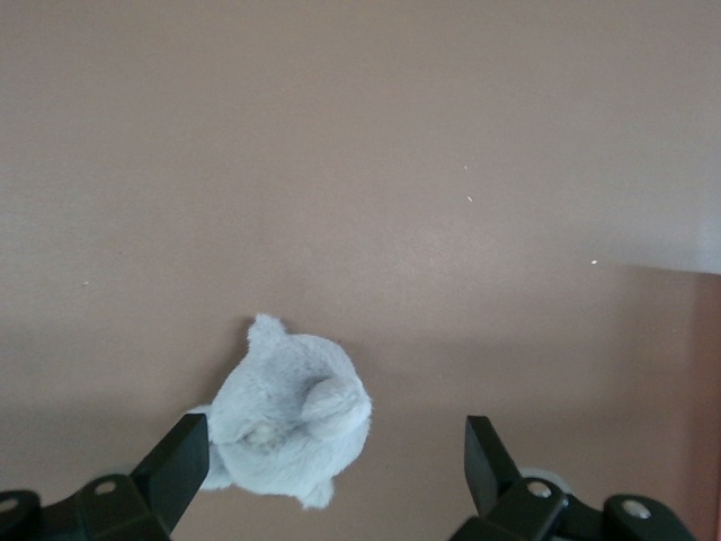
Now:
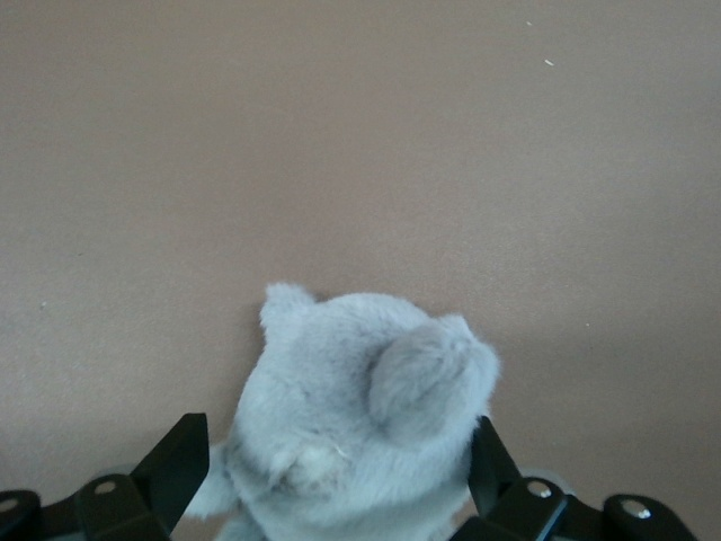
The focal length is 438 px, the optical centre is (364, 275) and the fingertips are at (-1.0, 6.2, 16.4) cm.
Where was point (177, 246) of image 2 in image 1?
[190, 259]
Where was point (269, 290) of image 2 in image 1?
[257, 317]
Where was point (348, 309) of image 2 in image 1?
[304, 348]
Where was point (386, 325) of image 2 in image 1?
[323, 365]
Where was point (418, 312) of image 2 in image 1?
[344, 359]
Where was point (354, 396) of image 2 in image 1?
[294, 404]
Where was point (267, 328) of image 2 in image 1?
[251, 343]
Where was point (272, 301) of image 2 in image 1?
[258, 326]
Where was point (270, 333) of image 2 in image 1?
[253, 347]
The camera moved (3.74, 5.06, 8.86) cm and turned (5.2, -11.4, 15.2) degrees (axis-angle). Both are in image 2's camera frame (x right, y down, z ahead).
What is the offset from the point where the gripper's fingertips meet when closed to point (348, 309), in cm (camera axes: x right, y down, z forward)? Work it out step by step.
In image 1: (304, 348)
Lens distortion: small
With the camera's turn undone = (304, 348) rotated by (-5.2, 11.4, -15.2) degrees = (417, 391)
Parallax in y = 391 - 309 = 82 px
Pixels from centre = 391 - 275 = 116 px
Depth = (focal length * move down - pixels from centre * move ahead) / parallax = (438 * 5.06 - 116 * 8.86) / 82 = (2216.28 - 1027.76) / 82 = 1188.52 / 82 = 14.5 cm
Right of the camera = (x - centre x) * depth / focal length = (348 - 364) * 14.5 / 438 = -0.5 cm
Down from the camera = (y - centre y) * depth / focal length = (309 - 275) * 14.5 / 438 = 1.1 cm
From the fingertips = (right, down, depth) - fingertips = (-0.5, 1.1, 14.5) - (-1.0, 6.2, 16.4) = (0.5, -5.1, -1.9) cm
Between the fingers? no
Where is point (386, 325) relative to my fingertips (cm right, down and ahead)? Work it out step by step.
In image 1: (323, 365)
Lens distortion: small
With the camera's turn undone = (323, 365) rotated by (-5.2, 11.4, -15.2) degrees = (441, 404)
Parallax in y = 404 - 325 = 79 px
Pixels from centre = 404 - 275 = 129 px
Depth = (focal length * move down - pixels from centre * move ahead) / parallax = (438 * 5.06 - 129 * 8.86) / 79 = (2216.28 - 1142.94) / 79 = 1073.34 / 79 = 13.6 cm
Right of the camera = (x - centre x) * depth / focal length = (386 - 364) * 13.6 / 438 = 0.7 cm
Down from the camera = (y - centre y) * depth / focal length = (325 - 275) * 13.6 / 438 = 1.6 cm
From the fingertips = (right, down, depth) - fingertips = (0.7, 1.6, 13.6) - (-1.0, 6.2, 16.4) = (1.7, -4.6, -2.8) cm
Between the fingers? no
